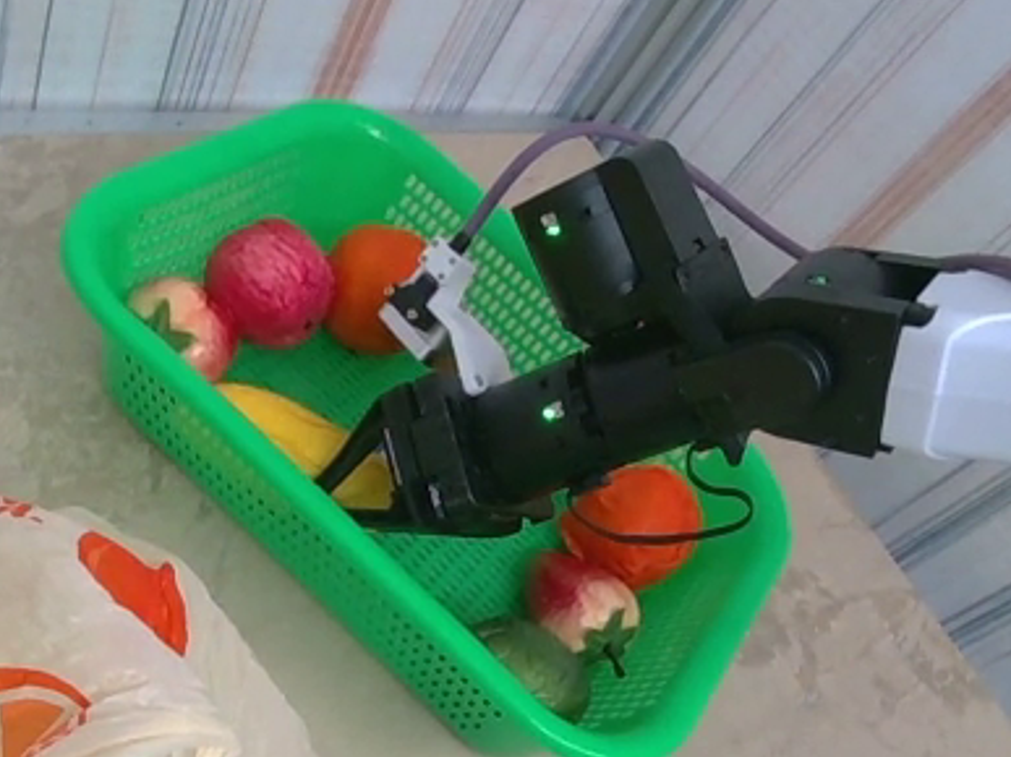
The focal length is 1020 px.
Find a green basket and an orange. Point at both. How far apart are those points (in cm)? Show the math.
Green basket: at (322, 163), depth ≈ 60.1 cm
Orange: at (374, 259), depth ≈ 58.2 cm
Offset in the image plane ≈ 7.0 cm
Depth offset = 60.1 - 58.2 = 1.9 cm
Straight-line distance = √(offset in the image plane² + depth offset²) = √(7.0² + 1.9²) = 7.3 cm
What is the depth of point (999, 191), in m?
0.720
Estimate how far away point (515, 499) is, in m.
0.475
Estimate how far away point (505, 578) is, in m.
0.584
